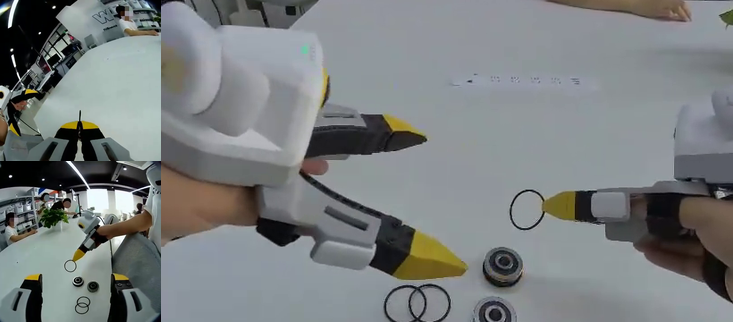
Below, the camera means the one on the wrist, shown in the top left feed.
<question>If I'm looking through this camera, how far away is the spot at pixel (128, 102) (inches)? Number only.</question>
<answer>6</answer>
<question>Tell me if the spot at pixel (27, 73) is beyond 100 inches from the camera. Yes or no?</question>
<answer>Yes</answer>
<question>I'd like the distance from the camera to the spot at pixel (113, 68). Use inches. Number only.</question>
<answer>13</answer>
